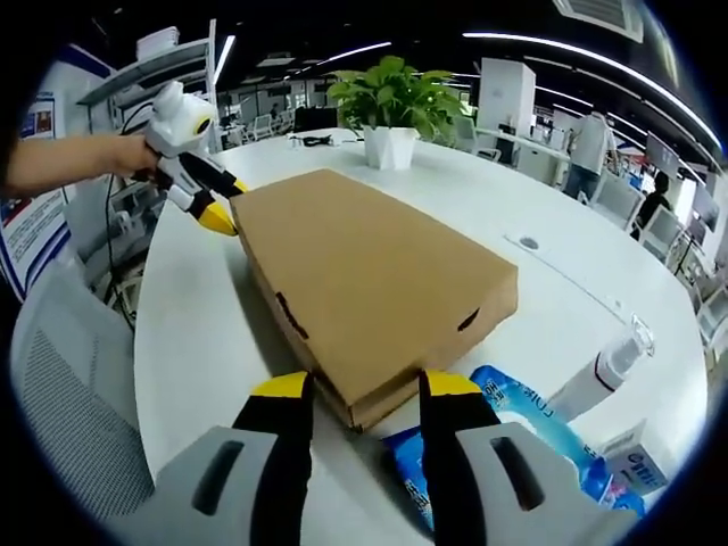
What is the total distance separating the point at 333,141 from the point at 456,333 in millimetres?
1055

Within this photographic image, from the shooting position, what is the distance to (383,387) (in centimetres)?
9.8

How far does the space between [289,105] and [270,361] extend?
24.187 feet

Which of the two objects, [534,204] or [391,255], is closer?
[391,255]

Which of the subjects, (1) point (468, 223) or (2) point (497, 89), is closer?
(1) point (468, 223)

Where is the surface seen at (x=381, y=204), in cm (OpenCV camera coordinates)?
(1.6, -6.4, 22.9)

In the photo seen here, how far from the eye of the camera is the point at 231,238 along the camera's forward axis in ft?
1.218

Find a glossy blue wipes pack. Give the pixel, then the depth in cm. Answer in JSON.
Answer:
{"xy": [544, 420], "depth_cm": 11.1}

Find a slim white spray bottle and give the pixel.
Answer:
(596,374)

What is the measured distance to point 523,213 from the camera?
45.3 centimetres

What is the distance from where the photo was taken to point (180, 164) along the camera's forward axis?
0.637 ft

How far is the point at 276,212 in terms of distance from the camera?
22.5 centimetres

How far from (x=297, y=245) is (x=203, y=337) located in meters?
0.162

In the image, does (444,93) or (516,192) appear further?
(516,192)

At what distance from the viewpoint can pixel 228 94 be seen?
14.681ft

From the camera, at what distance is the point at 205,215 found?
0.706ft

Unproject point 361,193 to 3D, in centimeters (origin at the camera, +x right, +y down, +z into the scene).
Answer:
(-0.4, -8.1, 25.1)

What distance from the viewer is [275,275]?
0.151m

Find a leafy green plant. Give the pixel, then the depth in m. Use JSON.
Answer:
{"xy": [393, 96], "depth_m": 0.462}

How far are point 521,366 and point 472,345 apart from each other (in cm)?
10.5
